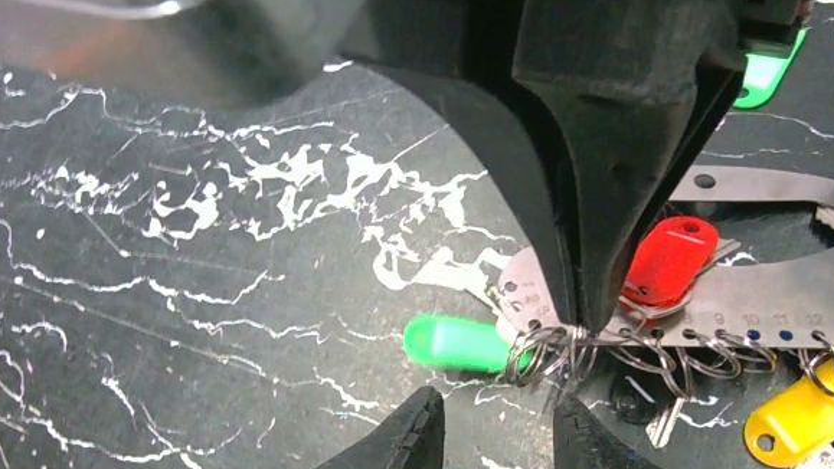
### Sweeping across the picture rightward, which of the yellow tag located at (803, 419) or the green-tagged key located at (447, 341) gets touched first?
The green-tagged key.

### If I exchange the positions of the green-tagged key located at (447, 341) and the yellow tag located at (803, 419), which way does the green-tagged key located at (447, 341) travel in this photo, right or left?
Right.

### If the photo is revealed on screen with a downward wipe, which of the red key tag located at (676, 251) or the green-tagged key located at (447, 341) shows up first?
The red key tag.

